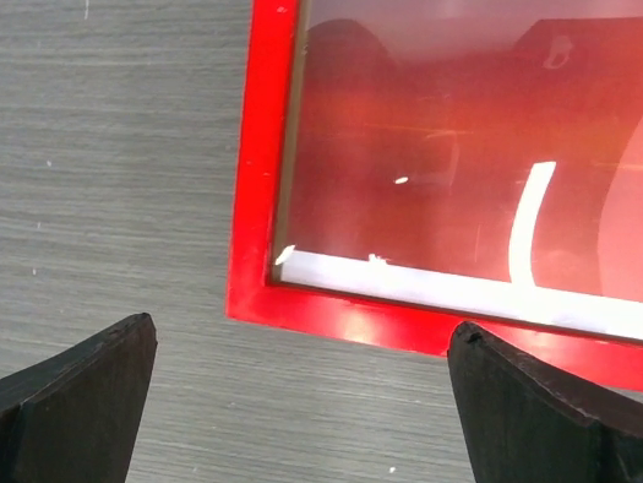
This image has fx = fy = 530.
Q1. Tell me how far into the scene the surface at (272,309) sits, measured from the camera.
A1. The surface at (272,309) sits about 258 mm away.

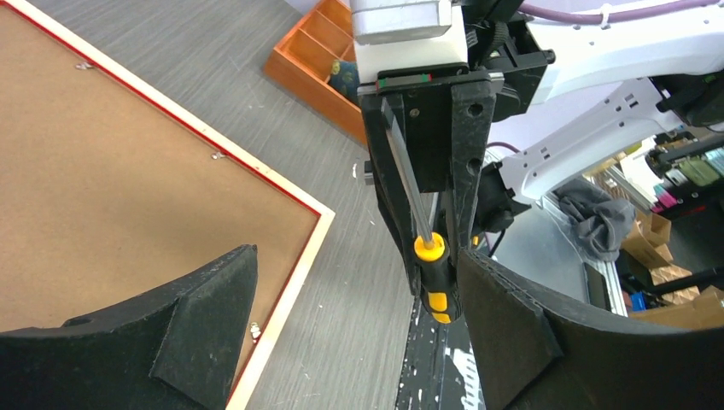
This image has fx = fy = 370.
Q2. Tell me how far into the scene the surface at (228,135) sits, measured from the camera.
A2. The surface at (228,135) sits about 476 mm away.

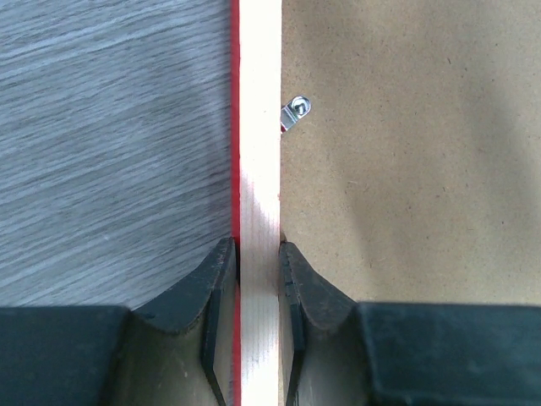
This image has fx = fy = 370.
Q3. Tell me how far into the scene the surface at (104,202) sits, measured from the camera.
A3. The surface at (104,202) sits about 138 mm away.

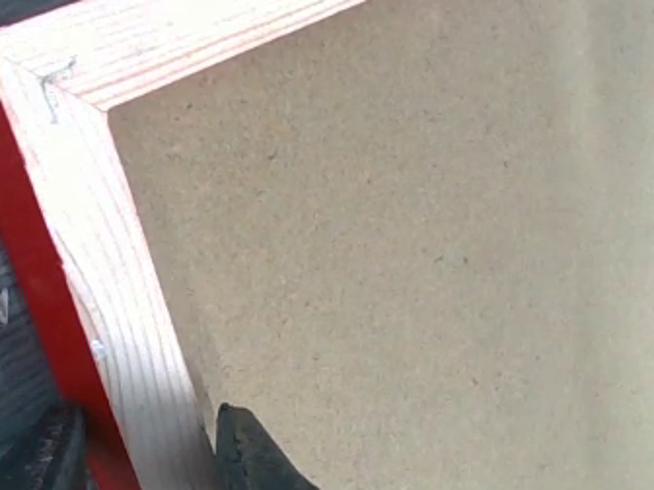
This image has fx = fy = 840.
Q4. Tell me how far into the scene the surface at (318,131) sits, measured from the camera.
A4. The surface at (318,131) sits about 166 mm away.

